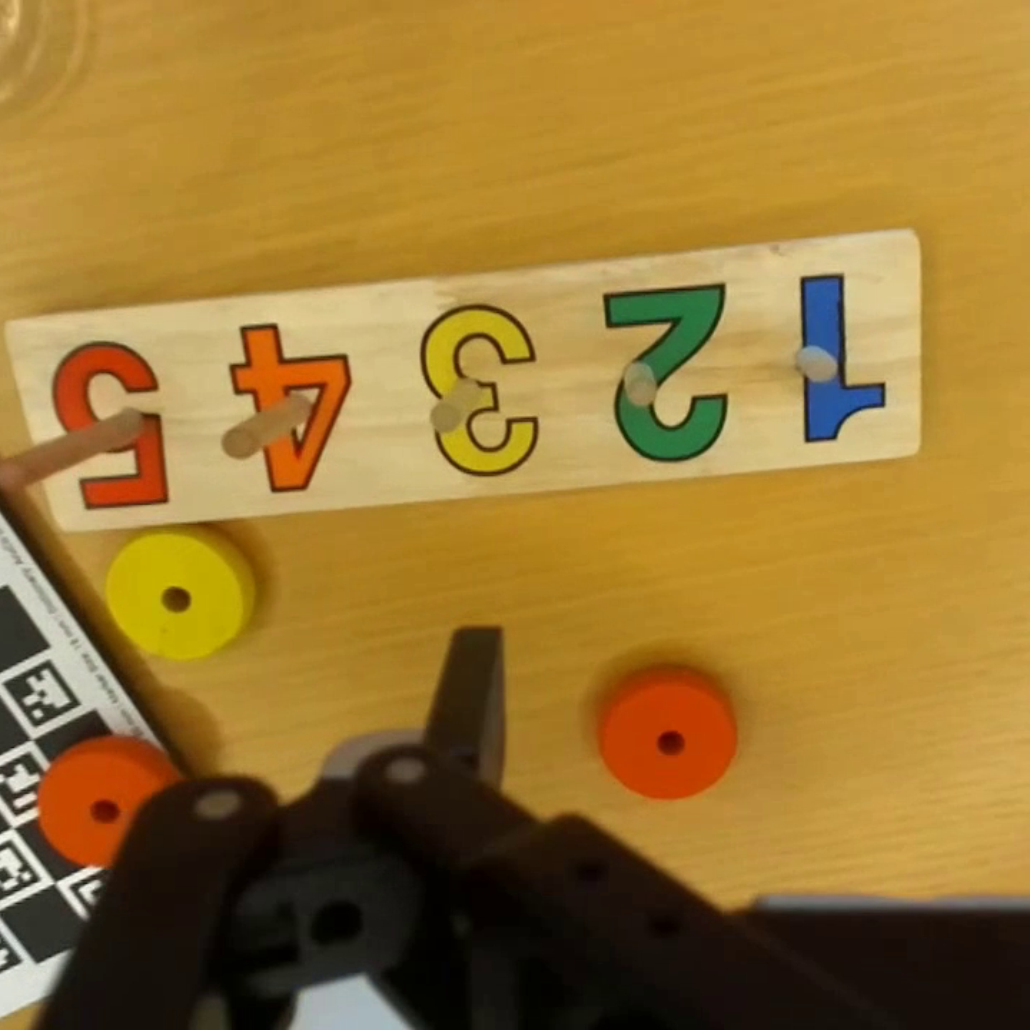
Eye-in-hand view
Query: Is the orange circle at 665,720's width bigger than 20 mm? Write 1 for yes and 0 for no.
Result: 1
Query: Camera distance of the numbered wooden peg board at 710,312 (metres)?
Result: Depth: 0.244 m.
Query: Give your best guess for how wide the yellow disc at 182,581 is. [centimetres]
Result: I'd estimate 3.8 cm.
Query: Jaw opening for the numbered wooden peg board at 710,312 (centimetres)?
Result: Around 5.3 cm across.
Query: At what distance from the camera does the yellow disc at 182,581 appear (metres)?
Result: Estimated at 0.269 m.
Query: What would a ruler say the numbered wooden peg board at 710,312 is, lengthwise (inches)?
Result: My estimate is 8.5 in.
